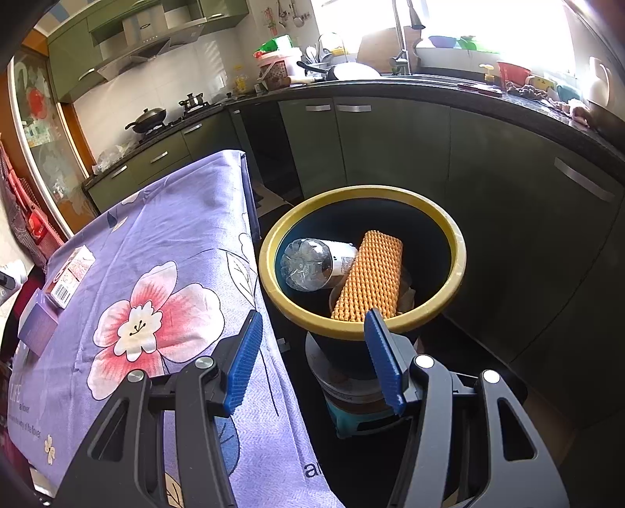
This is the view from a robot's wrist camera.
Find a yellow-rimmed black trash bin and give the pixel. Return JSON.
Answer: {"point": [363, 192]}
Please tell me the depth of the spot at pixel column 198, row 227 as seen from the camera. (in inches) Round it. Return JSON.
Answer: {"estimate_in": 10}
